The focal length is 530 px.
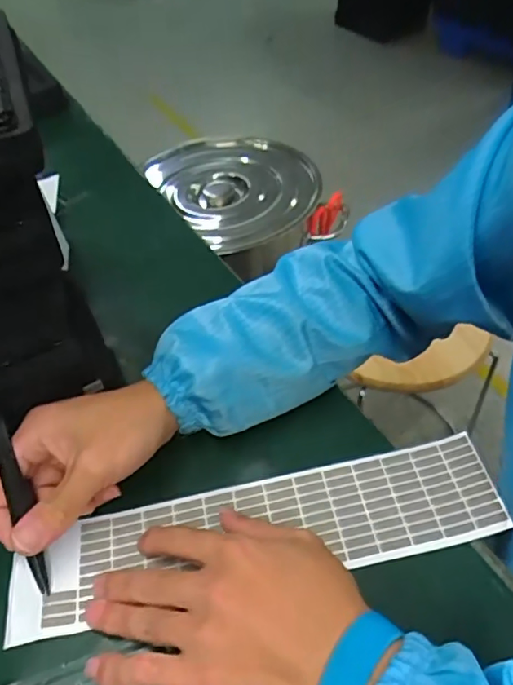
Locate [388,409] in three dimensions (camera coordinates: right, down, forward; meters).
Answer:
(0.322, 0.163, 1.300)

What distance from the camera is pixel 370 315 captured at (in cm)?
40.3

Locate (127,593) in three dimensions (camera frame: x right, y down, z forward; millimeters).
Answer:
(-76, 148, 320)

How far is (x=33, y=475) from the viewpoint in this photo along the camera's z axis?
367 millimetres

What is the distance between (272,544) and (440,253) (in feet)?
0.683

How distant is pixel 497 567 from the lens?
0.330 m

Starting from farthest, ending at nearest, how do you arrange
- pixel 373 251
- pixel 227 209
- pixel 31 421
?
pixel 227 209 > pixel 373 251 > pixel 31 421

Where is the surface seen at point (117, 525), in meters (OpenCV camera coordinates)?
(-0.095, 0.125, 0.369)

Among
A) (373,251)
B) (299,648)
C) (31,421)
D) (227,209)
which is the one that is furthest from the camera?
(227,209)

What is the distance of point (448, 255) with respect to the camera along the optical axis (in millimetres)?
339

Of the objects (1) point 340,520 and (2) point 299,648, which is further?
(1) point 340,520

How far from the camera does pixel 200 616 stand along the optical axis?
0.277 m

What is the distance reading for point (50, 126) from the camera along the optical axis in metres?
0.716

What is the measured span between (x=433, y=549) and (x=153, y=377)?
8.39 inches

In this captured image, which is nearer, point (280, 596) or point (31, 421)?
point (280, 596)

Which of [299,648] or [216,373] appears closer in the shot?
[299,648]

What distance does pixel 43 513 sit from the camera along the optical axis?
1.065 ft

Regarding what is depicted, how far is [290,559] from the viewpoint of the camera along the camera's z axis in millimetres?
291

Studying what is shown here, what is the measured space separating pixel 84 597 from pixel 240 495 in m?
0.115

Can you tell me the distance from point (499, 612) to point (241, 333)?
9.15 inches

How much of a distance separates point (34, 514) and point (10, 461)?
3.7 cm

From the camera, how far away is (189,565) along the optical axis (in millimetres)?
309

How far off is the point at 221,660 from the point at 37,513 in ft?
0.458
